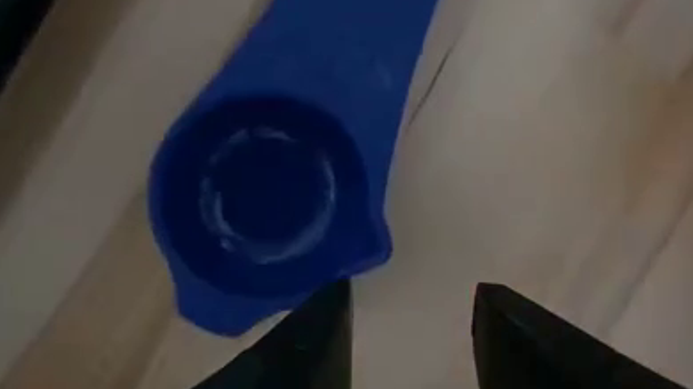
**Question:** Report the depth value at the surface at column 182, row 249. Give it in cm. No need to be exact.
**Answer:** 14 centimetres

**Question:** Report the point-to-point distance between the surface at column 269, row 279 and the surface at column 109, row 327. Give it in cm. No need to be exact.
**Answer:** 5 centimetres

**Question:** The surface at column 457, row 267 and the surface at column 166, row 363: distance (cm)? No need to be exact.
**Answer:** 9 centimetres

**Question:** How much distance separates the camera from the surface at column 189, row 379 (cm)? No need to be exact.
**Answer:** 16 centimetres

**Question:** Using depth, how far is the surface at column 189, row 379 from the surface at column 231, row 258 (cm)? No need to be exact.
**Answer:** 4 centimetres

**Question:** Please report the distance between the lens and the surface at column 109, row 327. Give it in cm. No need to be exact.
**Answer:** 16 centimetres

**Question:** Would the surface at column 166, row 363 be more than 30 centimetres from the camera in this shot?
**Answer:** no

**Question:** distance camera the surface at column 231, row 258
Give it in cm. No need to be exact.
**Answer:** 15 centimetres

